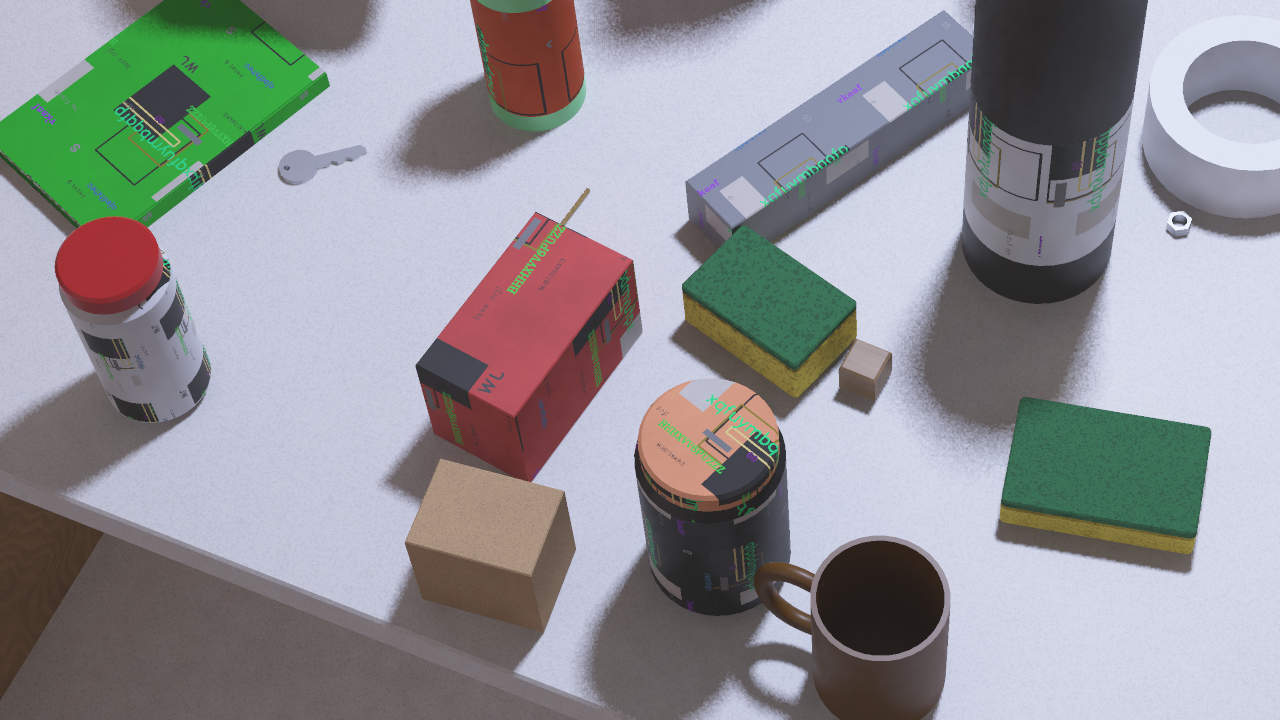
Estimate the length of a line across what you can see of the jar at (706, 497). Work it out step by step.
Physical span ≈ 7.6 cm
Opposite edges: (640, 501), (787, 493)
Span in the image = sqrt((787 - 640)^2 + (501 - 493)^2) = 147 px
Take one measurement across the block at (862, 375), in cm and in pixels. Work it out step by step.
Physical span ≈ 2.9 cm
Opposite edges: (855, 393), (875, 346)
Span in the image = sqrt((875 - 855)^2 + (393 - 346)^2) = 51 px
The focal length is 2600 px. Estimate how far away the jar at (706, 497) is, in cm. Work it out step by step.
Depth = focal length * physical span / span in the image = 2600 * 7.6 / 147 = 134.4 cm
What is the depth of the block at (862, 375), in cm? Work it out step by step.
Depth = focal length * physical span / span in the image = 2600 * 2.9 / 51 = 147.8 cm
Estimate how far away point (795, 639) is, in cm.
141.1
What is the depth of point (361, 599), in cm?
144.2
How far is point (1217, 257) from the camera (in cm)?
152.0
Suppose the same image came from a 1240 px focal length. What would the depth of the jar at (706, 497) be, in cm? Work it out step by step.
Depth = focal length * physical span / span in the image = 1240 * 7.6 / 147 = 64.1 cm
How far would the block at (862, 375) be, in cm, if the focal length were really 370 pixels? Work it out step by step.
Depth = focal length * physical span / span in the image = 370 * 2.9 / 51 = 21.0 cm
